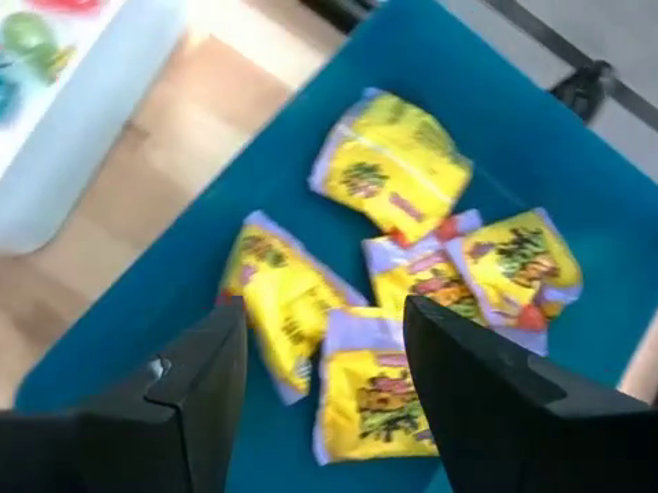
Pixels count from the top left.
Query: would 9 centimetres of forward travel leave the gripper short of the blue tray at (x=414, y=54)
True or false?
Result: True.
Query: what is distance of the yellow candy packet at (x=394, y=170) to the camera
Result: ~24.9 centimetres.
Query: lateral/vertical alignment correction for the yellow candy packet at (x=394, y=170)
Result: 4.4 centimetres to the right, 0.7 centimetres up.
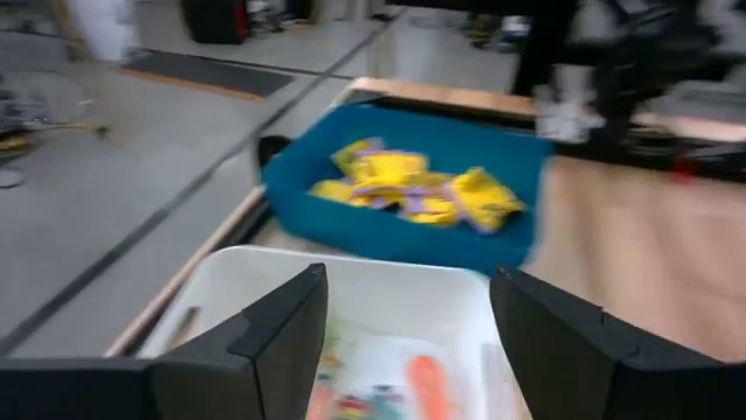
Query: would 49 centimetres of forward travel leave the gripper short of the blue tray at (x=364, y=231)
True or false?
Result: False.
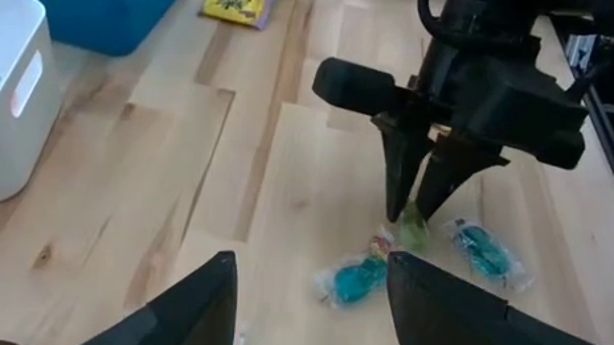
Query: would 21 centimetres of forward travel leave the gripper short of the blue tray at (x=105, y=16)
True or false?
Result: True.
